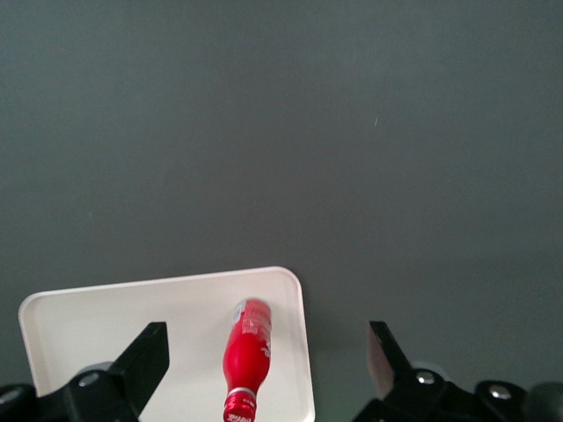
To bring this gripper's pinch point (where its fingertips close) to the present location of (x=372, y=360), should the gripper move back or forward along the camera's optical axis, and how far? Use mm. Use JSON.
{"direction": "back", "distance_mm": 29}

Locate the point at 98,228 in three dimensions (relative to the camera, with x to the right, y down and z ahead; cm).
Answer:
(-23.9, 2.1, 43.2)

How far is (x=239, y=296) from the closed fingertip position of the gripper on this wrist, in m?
0.315

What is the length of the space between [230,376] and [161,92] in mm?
329

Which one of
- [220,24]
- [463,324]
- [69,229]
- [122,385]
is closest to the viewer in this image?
[122,385]

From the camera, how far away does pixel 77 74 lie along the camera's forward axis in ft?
1.303

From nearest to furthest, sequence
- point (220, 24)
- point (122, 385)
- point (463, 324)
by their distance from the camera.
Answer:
1. point (122, 385)
2. point (220, 24)
3. point (463, 324)

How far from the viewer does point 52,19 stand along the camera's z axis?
1.265 feet

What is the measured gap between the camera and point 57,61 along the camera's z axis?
393 millimetres

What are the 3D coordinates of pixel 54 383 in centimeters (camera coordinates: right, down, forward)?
(-31.9, 23.9, 46.5)

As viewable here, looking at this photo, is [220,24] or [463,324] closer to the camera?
[220,24]

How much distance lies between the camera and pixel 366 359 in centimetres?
48.8

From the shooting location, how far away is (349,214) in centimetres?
44.9

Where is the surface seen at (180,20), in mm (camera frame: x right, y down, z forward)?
(-123, -224, 394)

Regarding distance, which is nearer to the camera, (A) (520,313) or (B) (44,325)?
(B) (44,325)

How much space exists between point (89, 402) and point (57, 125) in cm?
41.9

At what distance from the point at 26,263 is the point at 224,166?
286mm

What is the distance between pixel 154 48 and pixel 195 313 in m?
0.339

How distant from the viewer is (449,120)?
0.434 metres

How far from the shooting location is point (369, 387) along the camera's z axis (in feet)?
1.631

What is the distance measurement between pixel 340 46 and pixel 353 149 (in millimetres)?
125

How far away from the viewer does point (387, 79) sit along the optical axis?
1.378 feet

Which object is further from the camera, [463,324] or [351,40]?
[463,324]

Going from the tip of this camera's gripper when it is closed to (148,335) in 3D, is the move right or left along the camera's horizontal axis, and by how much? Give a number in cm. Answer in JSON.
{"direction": "left", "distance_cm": 4.2}

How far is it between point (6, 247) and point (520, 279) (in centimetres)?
69.8

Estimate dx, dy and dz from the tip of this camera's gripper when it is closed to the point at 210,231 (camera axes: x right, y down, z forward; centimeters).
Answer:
(-8.7, -2.7, 28.6)

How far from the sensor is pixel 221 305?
460mm
